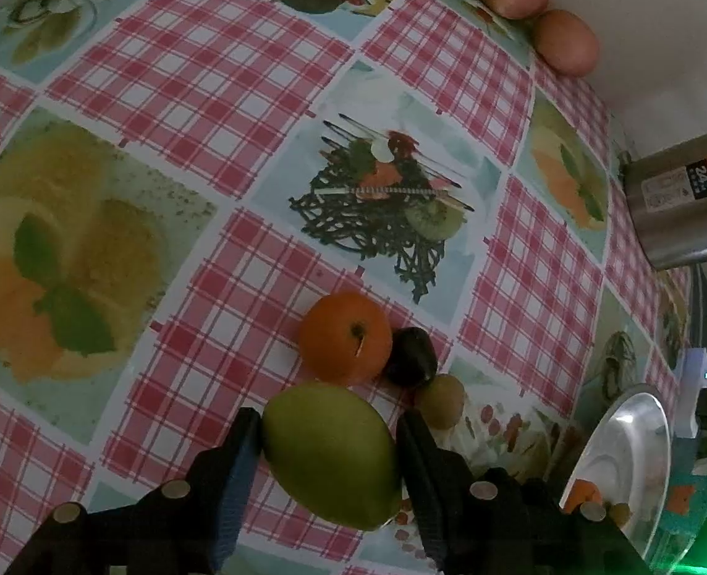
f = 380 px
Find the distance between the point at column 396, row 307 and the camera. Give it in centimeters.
roughly 17.7cm

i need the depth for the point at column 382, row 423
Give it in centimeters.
roughly 10.8cm

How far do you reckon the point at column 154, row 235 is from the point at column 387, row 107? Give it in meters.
roughly 0.139m

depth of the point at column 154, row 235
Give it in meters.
roughly 0.138m

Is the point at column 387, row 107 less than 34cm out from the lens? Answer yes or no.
yes

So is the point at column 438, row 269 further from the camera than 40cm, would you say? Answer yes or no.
no

